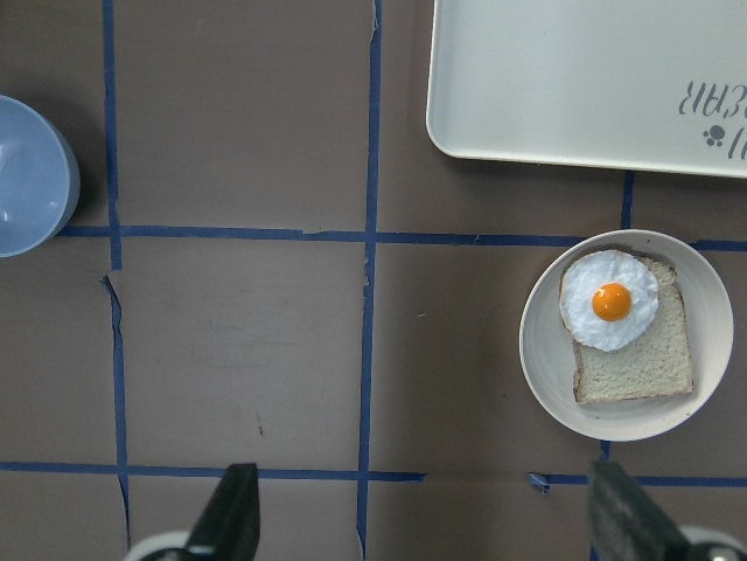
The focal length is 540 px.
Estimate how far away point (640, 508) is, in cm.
11.8
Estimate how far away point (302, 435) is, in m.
0.538
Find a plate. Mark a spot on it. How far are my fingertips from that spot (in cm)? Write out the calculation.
Where the fingertips would meet: pixel (418, 477), depth ≈ 16.0 cm
Plate: pixel (545, 344), depth ≈ 52.0 cm
Ahead = object depth - fingertip depth = 52.0 - 16.0 = 36.0 cm
Right of the fingertips ≈ 15.0 cm
Down from the fingertips ≈ 0.2 cm
Distance = √(ahead² + right² + down²) = √(36.0² + 15.0² + 0.2²) = 39.0 cm
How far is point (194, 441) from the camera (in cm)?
53.8
